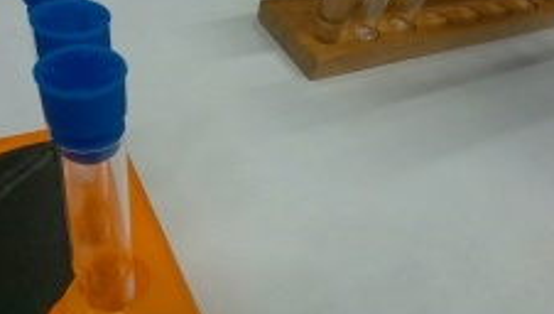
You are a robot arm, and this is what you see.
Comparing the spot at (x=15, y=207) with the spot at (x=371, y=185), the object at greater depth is the spot at (x=371, y=185).
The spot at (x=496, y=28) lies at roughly 36.1 cm from the camera.
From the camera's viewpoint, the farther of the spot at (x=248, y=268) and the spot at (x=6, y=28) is the spot at (x=6, y=28).
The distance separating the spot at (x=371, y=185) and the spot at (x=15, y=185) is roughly 19.9 cm.
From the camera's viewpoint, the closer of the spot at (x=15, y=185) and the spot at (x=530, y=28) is the spot at (x=15, y=185).
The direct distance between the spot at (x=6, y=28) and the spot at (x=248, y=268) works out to 20.0 cm.
